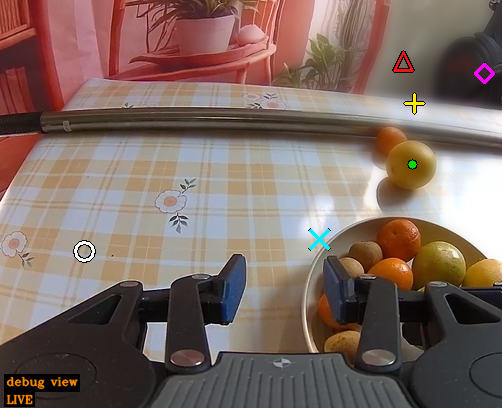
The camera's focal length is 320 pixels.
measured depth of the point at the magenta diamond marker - 96.6 cm
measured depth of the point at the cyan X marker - 29.0 cm
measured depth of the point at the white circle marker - 26.0 cm
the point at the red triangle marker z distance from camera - 138.6 cm
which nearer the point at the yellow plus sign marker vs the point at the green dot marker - the point at the green dot marker
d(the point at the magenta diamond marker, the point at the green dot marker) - 109.5 cm
